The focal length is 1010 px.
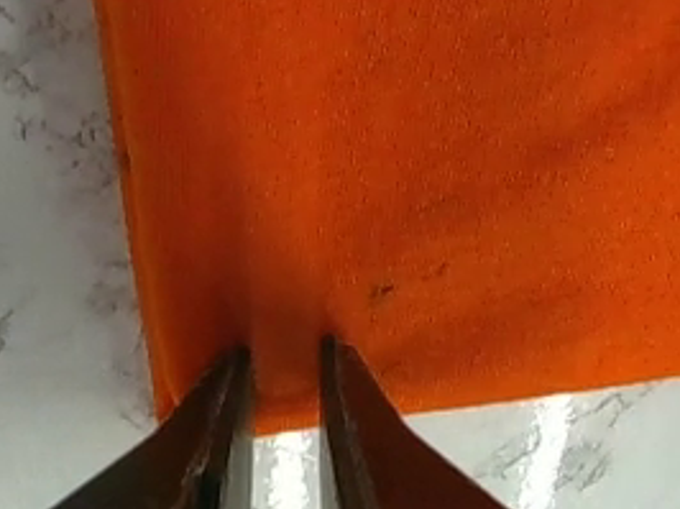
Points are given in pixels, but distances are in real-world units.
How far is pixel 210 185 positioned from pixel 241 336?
0.026 meters

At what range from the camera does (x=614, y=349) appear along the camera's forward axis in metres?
0.169

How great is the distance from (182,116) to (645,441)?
116mm

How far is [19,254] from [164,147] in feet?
0.083

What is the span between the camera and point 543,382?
0.558 ft

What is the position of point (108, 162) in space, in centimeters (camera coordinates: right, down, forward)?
(-3.0, -1.2, 12.9)

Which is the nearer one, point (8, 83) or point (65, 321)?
point (8, 83)

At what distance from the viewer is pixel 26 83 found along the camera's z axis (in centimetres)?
12.0

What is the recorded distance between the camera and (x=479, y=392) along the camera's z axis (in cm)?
16.7

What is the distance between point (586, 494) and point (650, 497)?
0.63 inches

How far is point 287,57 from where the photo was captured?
12.4 cm

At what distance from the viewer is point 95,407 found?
0.150 m

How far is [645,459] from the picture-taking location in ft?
0.646

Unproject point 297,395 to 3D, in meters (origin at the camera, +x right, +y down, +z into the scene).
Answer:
(-0.007, 0.022, 0.156)

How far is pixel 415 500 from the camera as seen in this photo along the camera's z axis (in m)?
0.089

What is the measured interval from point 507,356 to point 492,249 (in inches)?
0.91

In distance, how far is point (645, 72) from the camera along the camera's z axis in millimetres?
141

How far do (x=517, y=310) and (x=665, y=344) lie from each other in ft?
0.106

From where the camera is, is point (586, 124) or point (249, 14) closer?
point (249, 14)

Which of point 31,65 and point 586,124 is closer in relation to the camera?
point 31,65

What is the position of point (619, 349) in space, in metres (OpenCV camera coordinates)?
(0.046, 0.016, 0.170)
